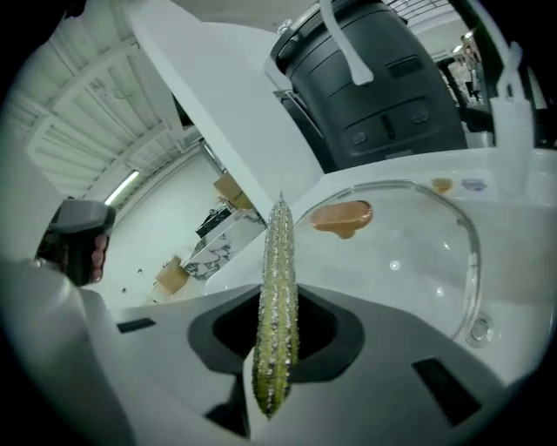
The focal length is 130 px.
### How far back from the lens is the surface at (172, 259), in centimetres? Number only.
270.4

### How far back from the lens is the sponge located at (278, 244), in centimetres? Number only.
8.8

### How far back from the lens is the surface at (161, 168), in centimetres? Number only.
283.7

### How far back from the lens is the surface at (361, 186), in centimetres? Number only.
24.8

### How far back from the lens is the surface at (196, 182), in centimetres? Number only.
344.9

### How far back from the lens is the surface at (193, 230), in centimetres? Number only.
351.7

